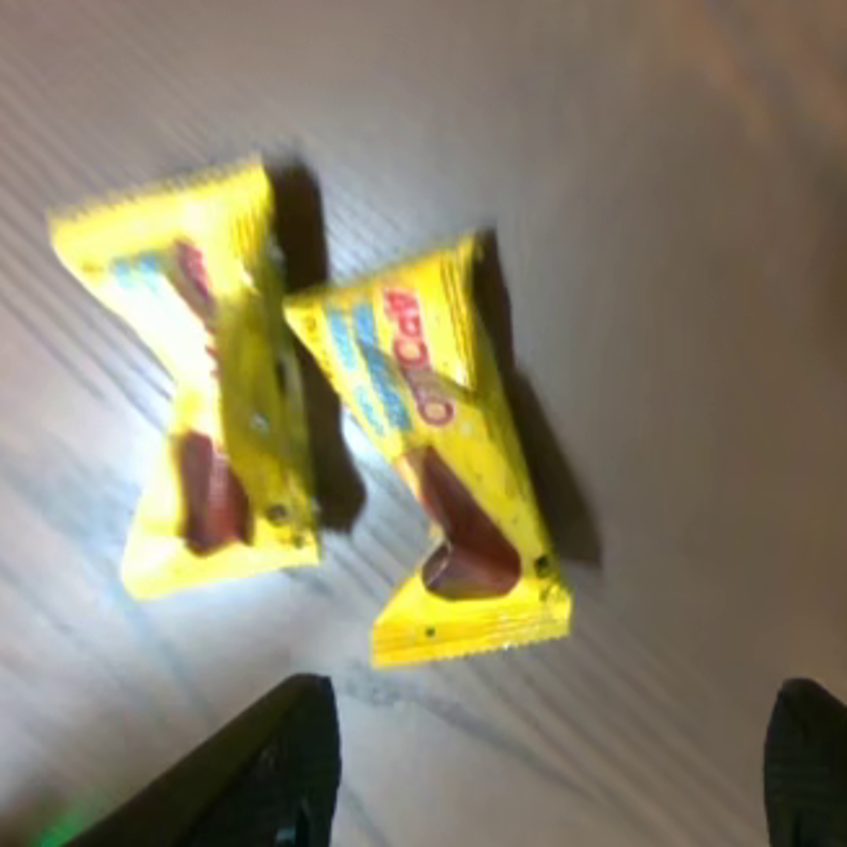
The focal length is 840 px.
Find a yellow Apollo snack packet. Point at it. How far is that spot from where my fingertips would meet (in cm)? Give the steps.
Where the fingertips would meet: pixel (537, 720), depth: about 9.5 cm
Yellow Apollo snack packet: pixel (167, 249), depth: about 21.1 cm
Forward = object depth - fingertip depth = 21.1 - 9.5 = 11.6 cm
Right of the fingertips: about -9.4 cm
Down from the fingertips: about -7.7 cm
Total distance = sqrt(forward^2 + right^2 + down^2) = sqrt(11.6^2 + (-9.4)^2 + (-7.7)^2) = 16.8 cm
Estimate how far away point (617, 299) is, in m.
0.227
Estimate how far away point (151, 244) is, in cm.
21.1
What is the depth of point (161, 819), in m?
0.061
